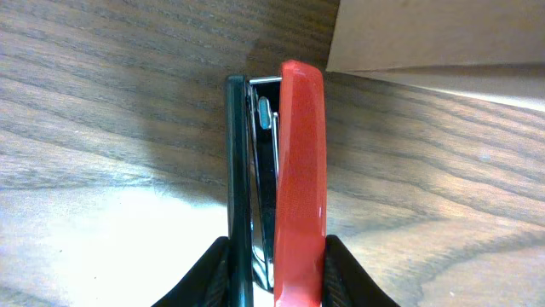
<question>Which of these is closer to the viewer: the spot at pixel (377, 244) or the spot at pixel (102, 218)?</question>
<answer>spot at pixel (102, 218)</answer>
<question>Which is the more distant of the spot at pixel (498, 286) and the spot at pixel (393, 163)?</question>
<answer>spot at pixel (498, 286)</answer>
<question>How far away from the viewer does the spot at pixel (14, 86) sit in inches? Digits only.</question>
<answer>3.6</answer>
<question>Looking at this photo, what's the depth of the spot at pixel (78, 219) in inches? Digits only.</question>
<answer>4.2</answer>
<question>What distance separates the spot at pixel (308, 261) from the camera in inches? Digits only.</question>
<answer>3.2</answer>
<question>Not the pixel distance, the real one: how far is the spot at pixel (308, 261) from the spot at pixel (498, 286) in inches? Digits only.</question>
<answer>5.2</answer>
